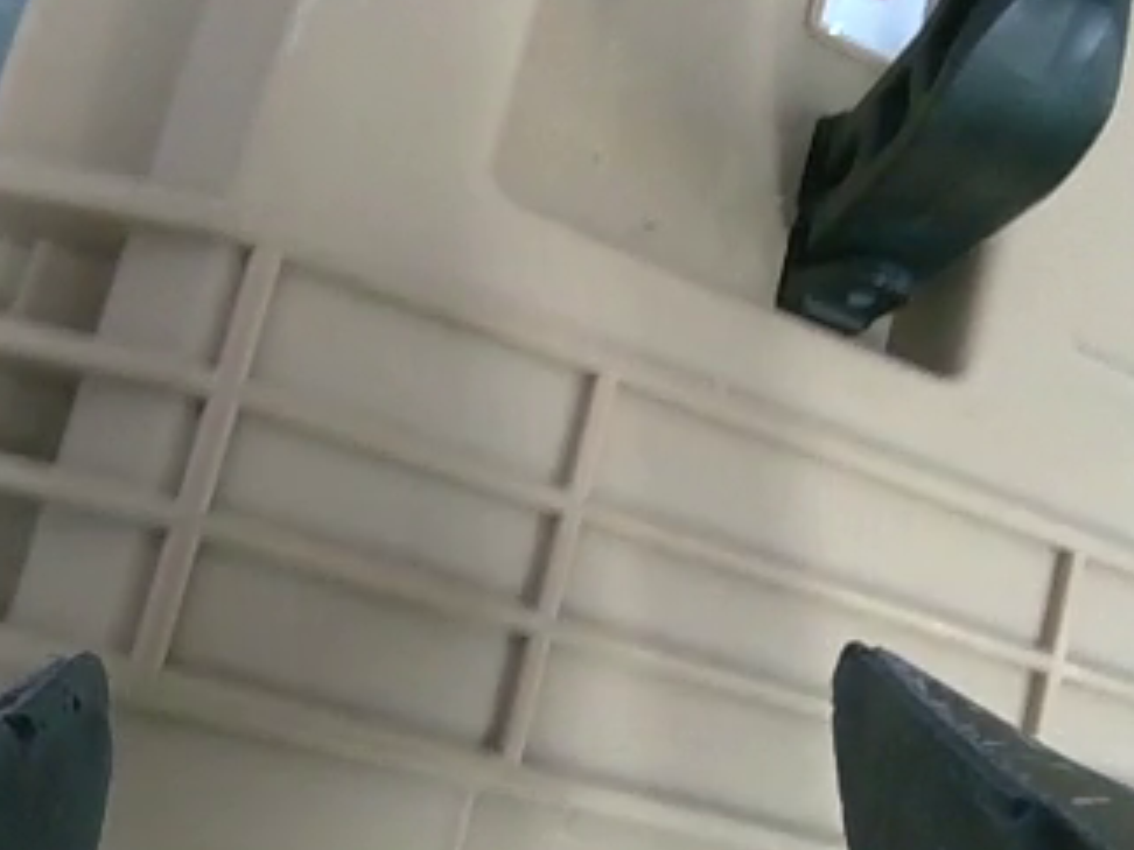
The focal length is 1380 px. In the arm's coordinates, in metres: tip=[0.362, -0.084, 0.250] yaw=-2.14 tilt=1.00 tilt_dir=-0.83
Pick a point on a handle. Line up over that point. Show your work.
Handle: at (999, 99)
Spot straight below the gripper: (401, 687)
Gap right in the image ≈ 0.062 m
Gap up in the image ≈ 0.070 m
Image right, in the arm's axes = (cos(yaw), sin(yaw)) = (cos(-2.14), sin(-2.14)) = (-0.539, -0.842)
Image up, in the arm's axes = (-sin(yaw), cos(yaw)) = (0.842, -0.539)
Move = gap right × image right + gap up × image up = 0.062 × (-0.539, -0.842) + 0.070 × (0.842, -0.539) = (0.026, -0.090) m
Target = tip + move = (0.362, -0.084) + (0.026, -0.090) = (0.388, -0.174) m
Length of the move = √(0.026² + (-0.090)²) = 0.094 m
Lined up already (within 0.02 m)? 0.094 ≥ 0.02, so no
